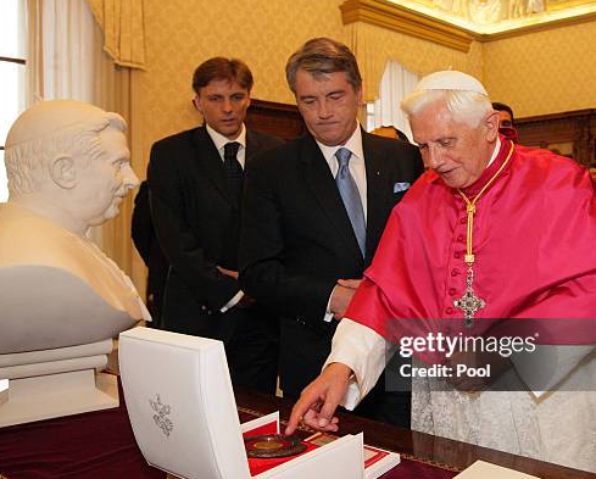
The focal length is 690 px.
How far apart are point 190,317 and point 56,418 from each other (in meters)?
1.27

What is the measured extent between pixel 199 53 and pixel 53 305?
283 inches

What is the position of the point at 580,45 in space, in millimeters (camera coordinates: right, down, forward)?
(5395, -3697, 13112)

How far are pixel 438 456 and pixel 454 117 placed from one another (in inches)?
34.9

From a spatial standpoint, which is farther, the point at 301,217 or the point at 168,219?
the point at 168,219

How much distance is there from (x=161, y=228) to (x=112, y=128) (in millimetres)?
1072

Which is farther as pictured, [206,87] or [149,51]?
[149,51]

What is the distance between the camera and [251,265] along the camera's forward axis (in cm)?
246

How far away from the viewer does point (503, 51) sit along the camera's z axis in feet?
45.9

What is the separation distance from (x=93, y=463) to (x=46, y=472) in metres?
0.09

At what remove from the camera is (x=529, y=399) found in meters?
1.87

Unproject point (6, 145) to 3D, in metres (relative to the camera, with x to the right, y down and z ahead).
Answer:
(-0.85, -0.28, 2.06)

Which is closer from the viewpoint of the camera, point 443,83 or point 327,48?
point 443,83

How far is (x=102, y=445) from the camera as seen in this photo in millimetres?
1596

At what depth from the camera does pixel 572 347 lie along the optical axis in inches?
68.4

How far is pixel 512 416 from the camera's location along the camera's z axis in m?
1.90

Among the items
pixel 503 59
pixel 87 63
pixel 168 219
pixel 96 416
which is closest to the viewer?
pixel 96 416

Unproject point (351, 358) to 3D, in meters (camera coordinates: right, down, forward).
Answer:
(0.14, 0.31, 1.80)

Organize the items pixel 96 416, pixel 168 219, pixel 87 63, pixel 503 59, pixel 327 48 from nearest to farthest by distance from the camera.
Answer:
1. pixel 96 416
2. pixel 327 48
3. pixel 168 219
4. pixel 87 63
5. pixel 503 59

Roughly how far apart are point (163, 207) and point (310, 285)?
1.13 m

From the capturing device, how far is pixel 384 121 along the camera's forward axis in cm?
1185

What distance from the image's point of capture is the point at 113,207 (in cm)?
214

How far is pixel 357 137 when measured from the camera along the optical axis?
251cm
